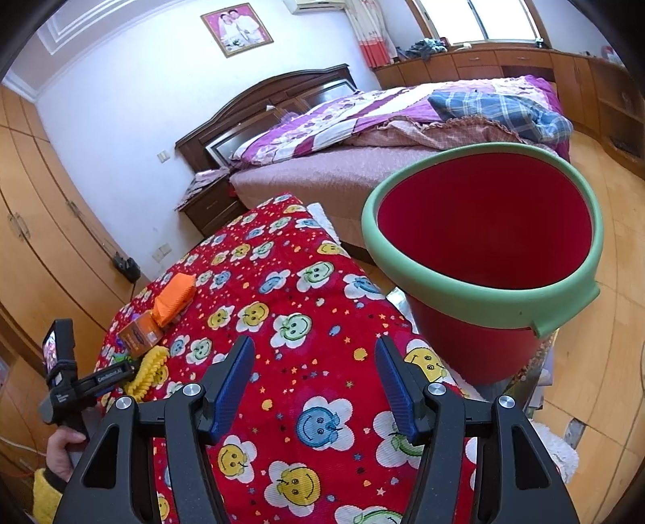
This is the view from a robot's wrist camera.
hey which is further back, pixel (x=267, y=423) or pixel (x=228, y=411)
Pixel (x=267, y=423).
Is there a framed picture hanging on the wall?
Yes, there is.
Depth estimate for the bed seen at (x=363, y=161), please.
~72.4 cm.
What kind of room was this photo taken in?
It was taken in a bedroom with wooden furniture and a light-coloured floor.
Which is at a greater distance from the camera, pixel (x=373, y=163) or pixel (x=512, y=260)?
Pixel (x=373, y=163).
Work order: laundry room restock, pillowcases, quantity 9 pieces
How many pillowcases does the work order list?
9 pieces
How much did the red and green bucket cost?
Can't tell from the photo.
Checking: how far is pixel (x=512, y=260) from the bed seen at (x=363, y=161)?
~57.0 cm.
